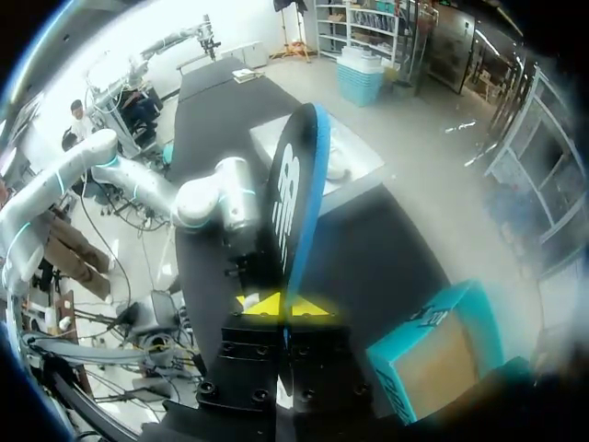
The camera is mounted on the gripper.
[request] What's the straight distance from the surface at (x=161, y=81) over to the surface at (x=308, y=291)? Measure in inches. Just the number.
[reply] 185.6
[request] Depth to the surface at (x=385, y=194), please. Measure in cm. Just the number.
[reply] 55.5
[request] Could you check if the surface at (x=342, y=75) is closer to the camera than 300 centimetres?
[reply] yes
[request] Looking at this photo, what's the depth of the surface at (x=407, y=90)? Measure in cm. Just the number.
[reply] 210.7
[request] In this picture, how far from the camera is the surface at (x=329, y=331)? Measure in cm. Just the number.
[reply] 7.1
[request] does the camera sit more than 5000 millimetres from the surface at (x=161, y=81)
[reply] no
